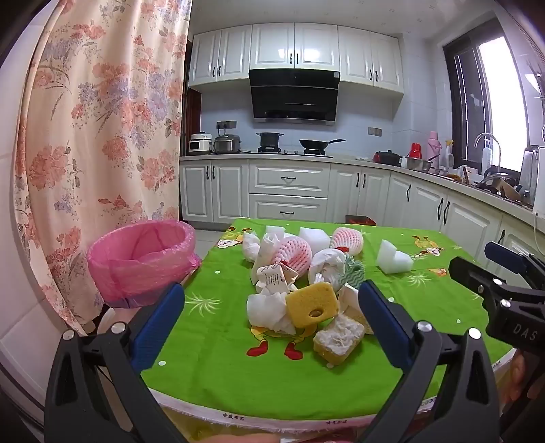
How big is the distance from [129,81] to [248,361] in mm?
748

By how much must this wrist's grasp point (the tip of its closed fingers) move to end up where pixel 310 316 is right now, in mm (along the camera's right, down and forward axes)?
(52, 88, 129)

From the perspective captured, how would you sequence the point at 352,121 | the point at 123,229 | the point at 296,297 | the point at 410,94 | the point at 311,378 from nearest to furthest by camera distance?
the point at 311,378
the point at 296,297
the point at 123,229
the point at 410,94
the point at 352,121

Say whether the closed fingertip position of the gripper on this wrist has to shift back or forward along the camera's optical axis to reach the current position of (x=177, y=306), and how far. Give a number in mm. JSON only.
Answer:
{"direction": "back", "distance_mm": 33}

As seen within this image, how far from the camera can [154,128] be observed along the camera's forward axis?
600mm

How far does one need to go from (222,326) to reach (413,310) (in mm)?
328

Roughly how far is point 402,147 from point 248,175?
163.6cm

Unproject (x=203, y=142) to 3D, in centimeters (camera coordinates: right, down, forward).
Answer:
(-71.4, -86.4, 202.2)

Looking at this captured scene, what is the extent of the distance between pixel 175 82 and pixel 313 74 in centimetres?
157.9

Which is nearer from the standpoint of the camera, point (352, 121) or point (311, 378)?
point (311, 378)

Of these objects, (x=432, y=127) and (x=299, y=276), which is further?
(x=432, y=127)

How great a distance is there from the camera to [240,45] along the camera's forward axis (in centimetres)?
161.6

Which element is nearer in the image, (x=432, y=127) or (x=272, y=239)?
(x=272, y=239)

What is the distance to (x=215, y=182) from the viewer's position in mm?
1972

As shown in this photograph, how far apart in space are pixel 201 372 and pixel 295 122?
239.5 cm

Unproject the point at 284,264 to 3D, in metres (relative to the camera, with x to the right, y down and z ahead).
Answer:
(0.024, 0.071, 0.365)

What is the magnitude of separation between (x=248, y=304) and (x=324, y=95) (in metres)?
2.157

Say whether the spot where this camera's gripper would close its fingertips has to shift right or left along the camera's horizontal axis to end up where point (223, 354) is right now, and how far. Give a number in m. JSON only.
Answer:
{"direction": "left", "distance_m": 0.063}

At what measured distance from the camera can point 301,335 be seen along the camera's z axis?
0.268m

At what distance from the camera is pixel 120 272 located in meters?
0.263

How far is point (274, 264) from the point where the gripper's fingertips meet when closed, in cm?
22.7

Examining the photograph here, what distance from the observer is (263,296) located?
289mm

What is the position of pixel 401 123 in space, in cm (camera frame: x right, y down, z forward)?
(140.3, -109.2, 176.5)

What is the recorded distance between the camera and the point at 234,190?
1.973 meters

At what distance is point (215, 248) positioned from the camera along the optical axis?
1.685 feet

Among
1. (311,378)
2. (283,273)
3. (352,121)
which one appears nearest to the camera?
(311,378)

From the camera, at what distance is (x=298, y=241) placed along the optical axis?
0.381 metres
